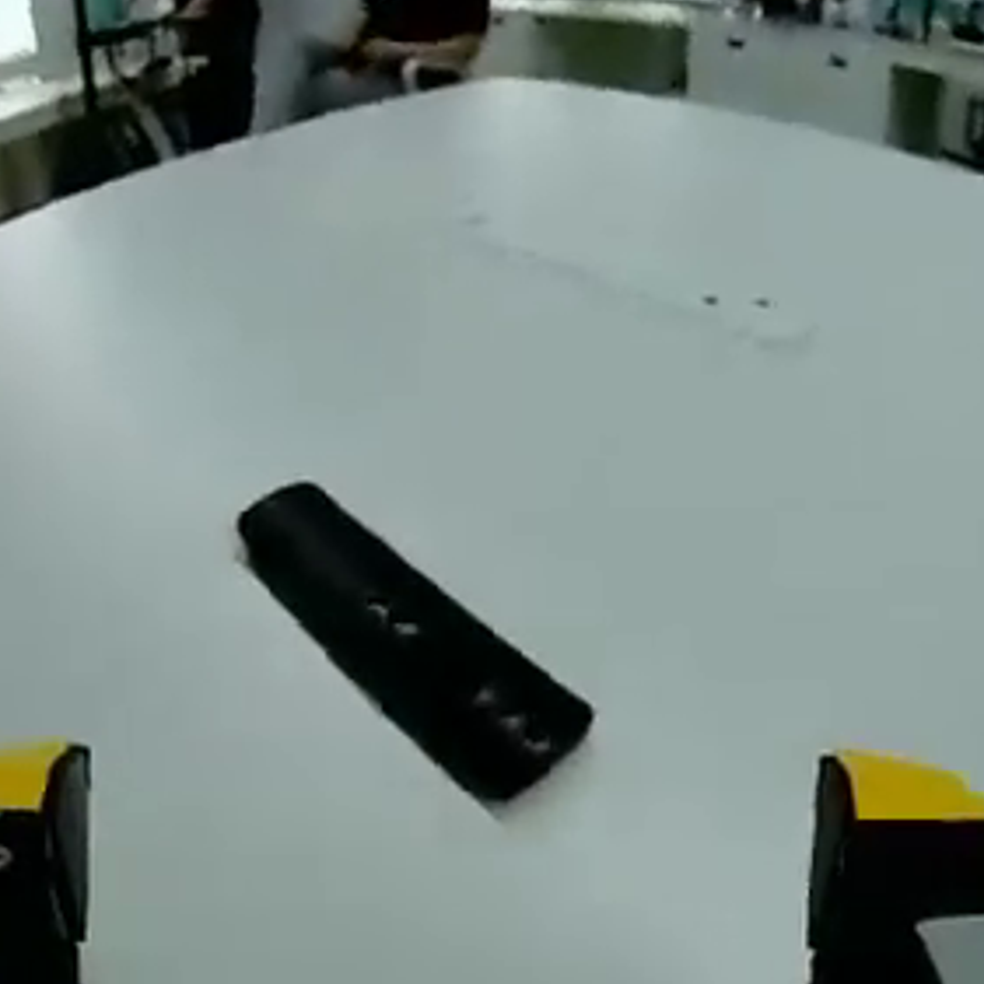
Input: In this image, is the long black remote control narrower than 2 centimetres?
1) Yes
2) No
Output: 2) No
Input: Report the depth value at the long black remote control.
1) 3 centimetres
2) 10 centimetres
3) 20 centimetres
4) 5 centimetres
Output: 3) 20 centimetres
